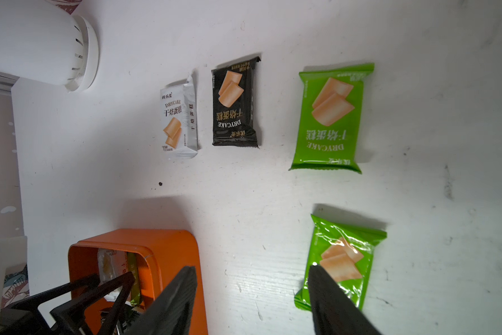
Input: I need the green cookie packet located at (342,263) at the lone white packet located at (178,122). Do I move it left or right in the picture?
Output: left
Input: Which horizontal direction in the frame leads the lone black packet located at (233,102) to the green cookie packet located at (342,263)?
Output: right
Input: in the photo, does the lone black packet located at (233,102) have to go down or up to get to the green cookie packet located at (342,263)?
Output: down
